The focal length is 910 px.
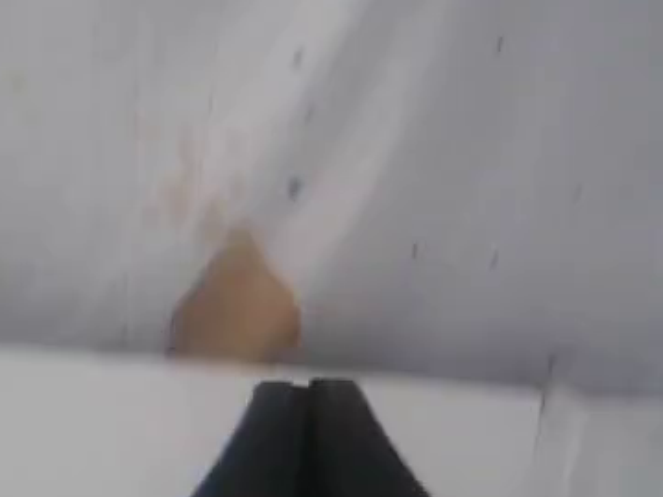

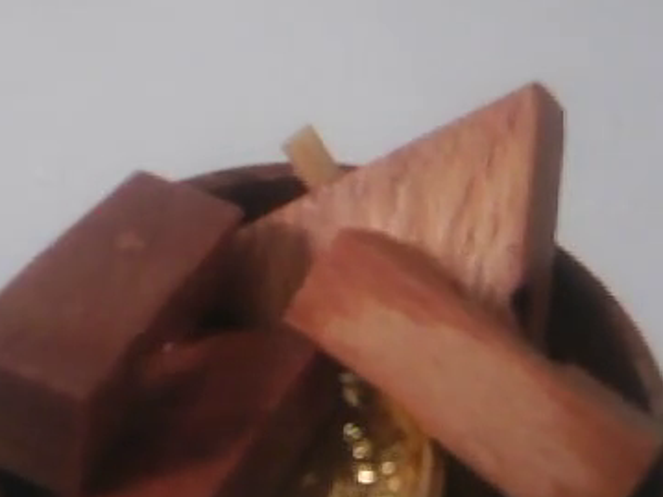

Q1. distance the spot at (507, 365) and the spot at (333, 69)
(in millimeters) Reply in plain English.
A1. The straight-line distance between the spot at (507, 365) and the spot at (333, 69) is 217 mm.

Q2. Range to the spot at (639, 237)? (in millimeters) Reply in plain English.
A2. The camera depth at the spot at (639, 237) is 223 mm.

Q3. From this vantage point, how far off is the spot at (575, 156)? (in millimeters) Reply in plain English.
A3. The spot at (575, 156) lies at roughly 248 mm from the camera.

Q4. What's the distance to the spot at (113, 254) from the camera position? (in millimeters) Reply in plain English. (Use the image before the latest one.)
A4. The spot at (113, 254) is at a depth of 783 mm.

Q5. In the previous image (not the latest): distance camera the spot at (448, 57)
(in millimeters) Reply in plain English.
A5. Relative to the camera, the spot at (448, 57) sits at a depth of 749 mm.

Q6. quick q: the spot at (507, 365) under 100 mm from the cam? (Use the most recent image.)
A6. Yes

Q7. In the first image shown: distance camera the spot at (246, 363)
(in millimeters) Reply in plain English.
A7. The camera sees the spot at (246, 363) at a depth of 809 mm.

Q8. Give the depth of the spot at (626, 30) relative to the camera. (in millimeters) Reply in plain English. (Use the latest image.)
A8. Relative to the camera, the spot at (626, 30) sits at a depth of 312 mm.

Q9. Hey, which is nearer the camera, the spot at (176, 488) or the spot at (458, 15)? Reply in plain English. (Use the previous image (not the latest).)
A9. Of the spot at (458, 15) and the spot at (176, 488), the one nearer the lens is the spot at (176, 488).

